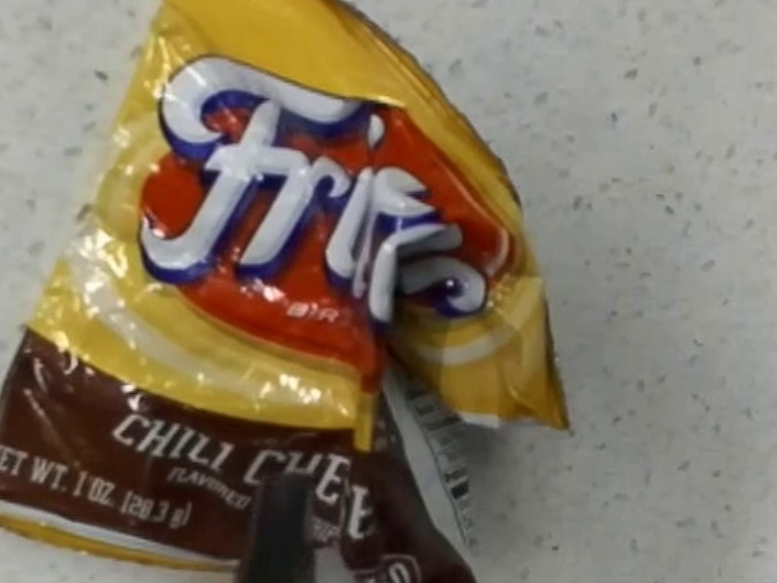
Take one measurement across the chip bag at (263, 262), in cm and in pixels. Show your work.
Real size ≈ 9.5 cm
Edges: (92, 200), (554, 369)
Size in pixels = √((554 - 92)² + (369 - 200)²) = 492 px
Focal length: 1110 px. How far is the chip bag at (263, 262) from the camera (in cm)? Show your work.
Distance from the camera = focal length · real size / size in pixels = 1110 · 9.5 / 492 = 21.4 cm
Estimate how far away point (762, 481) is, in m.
0.309
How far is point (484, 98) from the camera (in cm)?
24.1
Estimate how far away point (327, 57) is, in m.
0.195
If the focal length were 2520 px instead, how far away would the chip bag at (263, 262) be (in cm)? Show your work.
Distance from the camera = focal length · real size / size in pixels = 2520 · 9.5 / 492 = 48.7 cm
